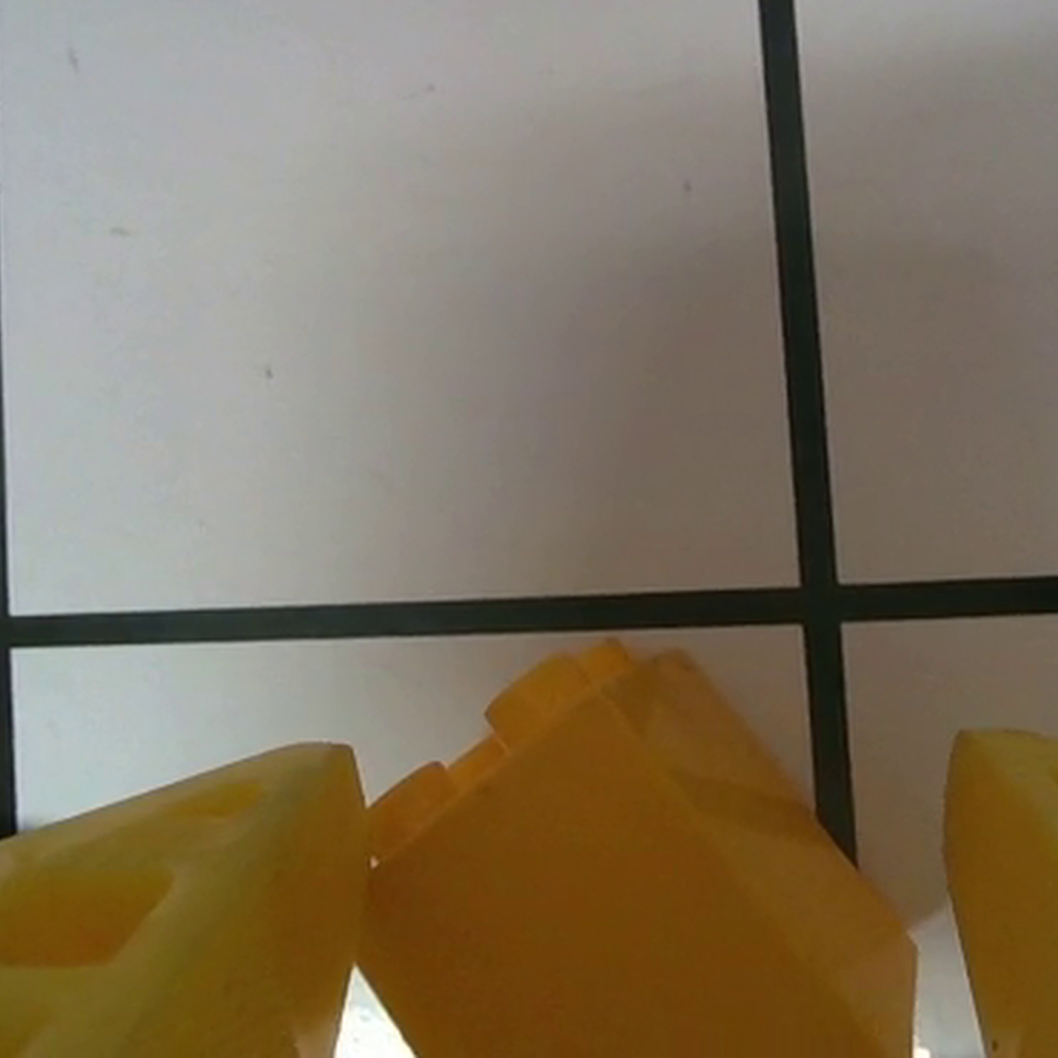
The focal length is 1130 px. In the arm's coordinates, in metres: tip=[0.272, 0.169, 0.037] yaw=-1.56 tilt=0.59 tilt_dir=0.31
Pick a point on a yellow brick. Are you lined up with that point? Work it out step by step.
Yellow brick: at (611, 885)
Where the gripper would land: (664, 782)
Offset right in the image ≈ -0.005 m
Offset up in the image ≈ -0.008 m
Image right, in the arm's axes = (cos(yaw), sin(yaw)) = (cos(-1.56), sin(-1.56)) = (0.011, -1.000)
Image up, in the arm's axes = (-sin(yaw), cos(yaw)) = (1.000, 0.011)
Move = offset right × image right + offset up × image up = -0.005 × (0.011, -1.000) + (-0.008) × (1.000, 0.011) = (-0.008, 0.005) m
Goal = tip + move = (0.272, 0.169) + (-0.008, 0.005) = (0.264, 0.174) m
Length of the move = √((-0.008)² + 0.005²) = 0.009 m
Lined up (within 0.02 m)? 0.009 < 0.02, so yes
